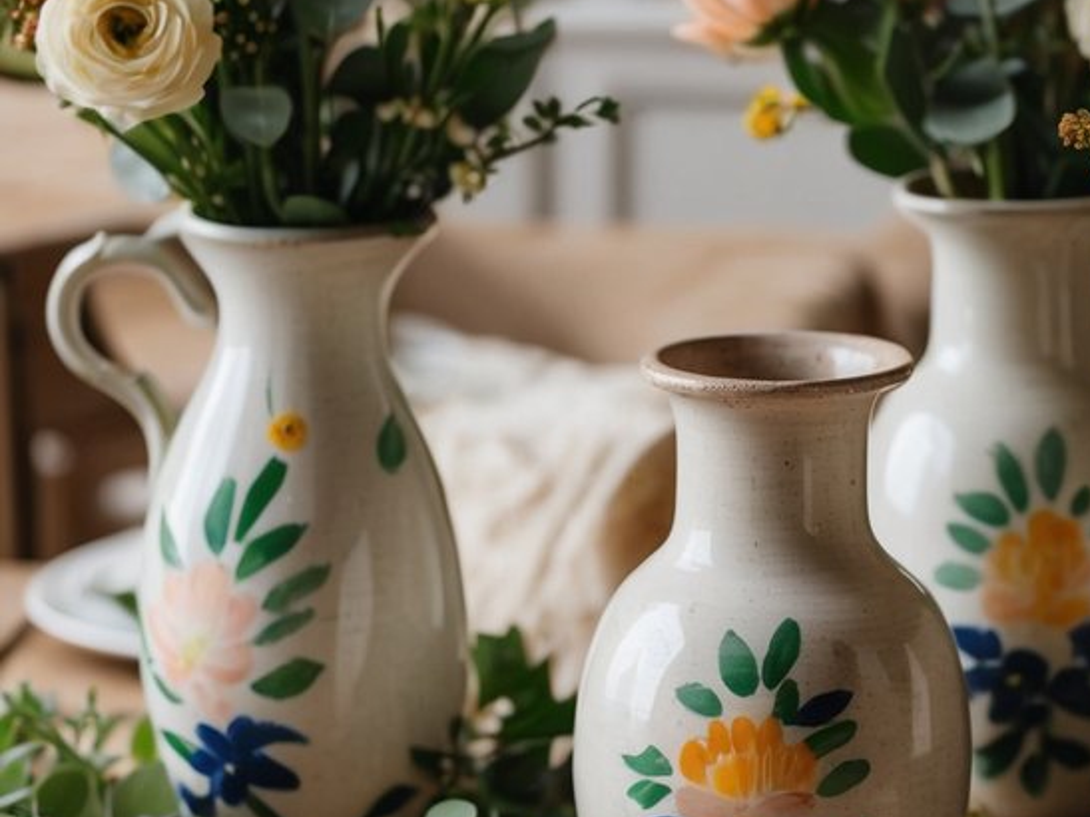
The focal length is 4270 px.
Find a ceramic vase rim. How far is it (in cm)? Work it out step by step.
Position in the image: (778, 383)
Opposite edges: (642, 367), (913, 363)
Span in the image = √((913 - 642)² + (367 - 363)²) = 271 px
True span ≈ 8.9 cm
Depth = focal length · true span / span in the image = 4270 · 8.9 / 271 = 140.2 cm
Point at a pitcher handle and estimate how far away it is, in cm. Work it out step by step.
Position in the image: (104, 363)
Opposite edges: (118, 234), (150, 471)
Span in the image = √((150 - 118)² + (471 - 234)²) = 239 px
True span ≈ 8.6 cm
Depth = focal length · true span / span in the image = 4270 · 8.6 / 239 = 153.6 cm
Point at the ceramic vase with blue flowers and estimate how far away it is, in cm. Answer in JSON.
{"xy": [287, 552], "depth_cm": 147.1}
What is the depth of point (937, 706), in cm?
137.4
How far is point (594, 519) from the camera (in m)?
1.78
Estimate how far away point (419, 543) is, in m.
1.50
